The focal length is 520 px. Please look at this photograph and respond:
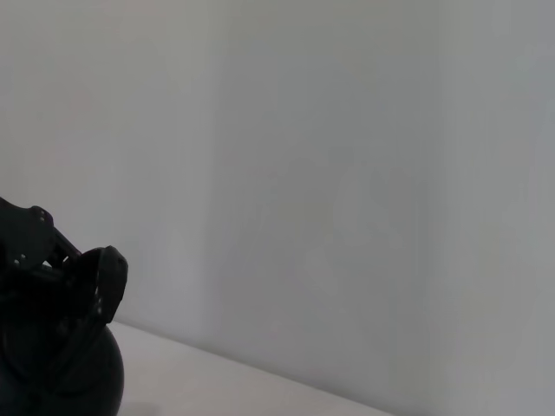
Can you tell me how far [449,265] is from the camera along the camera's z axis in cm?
44.6

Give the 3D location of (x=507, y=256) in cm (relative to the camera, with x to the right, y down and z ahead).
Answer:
(17.8, 3.8, 41.9)

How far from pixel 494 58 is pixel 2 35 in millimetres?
739

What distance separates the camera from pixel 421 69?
0.441m

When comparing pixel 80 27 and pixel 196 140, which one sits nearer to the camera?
pixel 196 140

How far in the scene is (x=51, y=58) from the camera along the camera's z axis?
74.8 centimetres

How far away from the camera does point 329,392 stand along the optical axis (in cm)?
52.6

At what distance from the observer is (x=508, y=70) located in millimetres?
404

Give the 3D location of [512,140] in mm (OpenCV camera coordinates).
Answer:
(177, -53, 408)

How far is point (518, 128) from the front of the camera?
1.329 feet

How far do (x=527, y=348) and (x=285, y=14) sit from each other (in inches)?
14.41

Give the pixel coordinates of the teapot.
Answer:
(83, 364)

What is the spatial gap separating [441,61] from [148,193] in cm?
38.8

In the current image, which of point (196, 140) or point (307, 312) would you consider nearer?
point (307, 312)

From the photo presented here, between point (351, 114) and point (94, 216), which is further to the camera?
point (94, 216)

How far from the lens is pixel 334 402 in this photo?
1.628 ft

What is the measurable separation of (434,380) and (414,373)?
19 millimetres

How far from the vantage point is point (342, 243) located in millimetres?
502
